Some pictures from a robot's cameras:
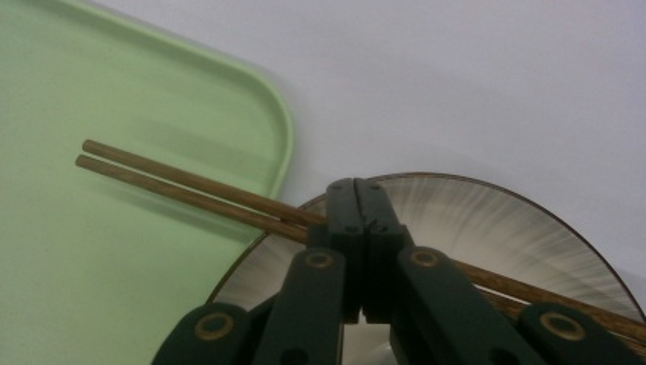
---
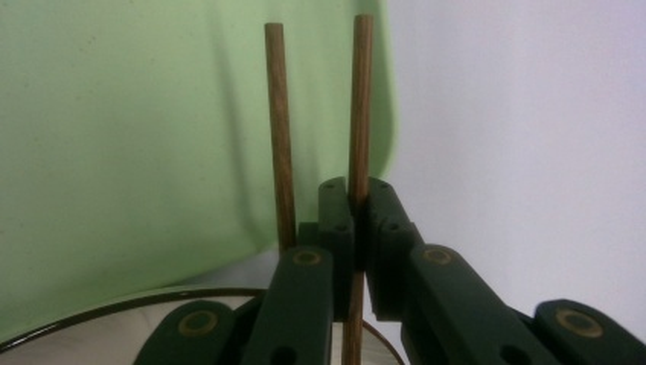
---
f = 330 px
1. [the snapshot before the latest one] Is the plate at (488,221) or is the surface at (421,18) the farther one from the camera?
The surface at (421,18).
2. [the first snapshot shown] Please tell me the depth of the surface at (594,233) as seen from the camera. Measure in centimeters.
14.8cm.
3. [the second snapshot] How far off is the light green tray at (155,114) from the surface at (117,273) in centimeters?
5.0cm.
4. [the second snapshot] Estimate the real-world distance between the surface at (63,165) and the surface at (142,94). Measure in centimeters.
3.2cm.
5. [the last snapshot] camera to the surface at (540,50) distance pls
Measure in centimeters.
16.3cm.
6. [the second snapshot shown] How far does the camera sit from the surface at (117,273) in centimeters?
9.5cm.
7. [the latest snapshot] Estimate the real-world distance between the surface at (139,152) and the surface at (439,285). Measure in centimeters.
9.9cm.
